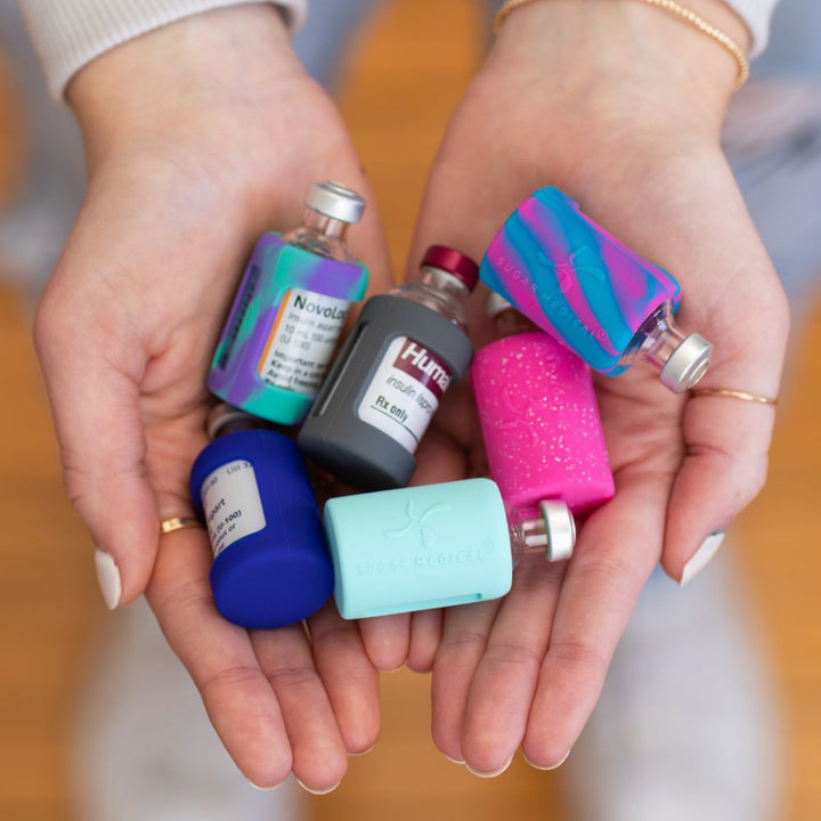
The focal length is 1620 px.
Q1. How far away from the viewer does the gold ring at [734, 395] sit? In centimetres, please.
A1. ~37.9 cm

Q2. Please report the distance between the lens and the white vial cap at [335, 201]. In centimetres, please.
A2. ~38.8 cm

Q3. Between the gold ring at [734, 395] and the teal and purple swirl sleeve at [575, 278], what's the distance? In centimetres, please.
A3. ~4.7 cm

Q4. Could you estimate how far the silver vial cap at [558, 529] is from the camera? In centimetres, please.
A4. ~36.6 cm

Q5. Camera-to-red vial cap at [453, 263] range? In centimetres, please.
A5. ~39.4 cm

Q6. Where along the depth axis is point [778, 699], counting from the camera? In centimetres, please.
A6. ~52.2 cm

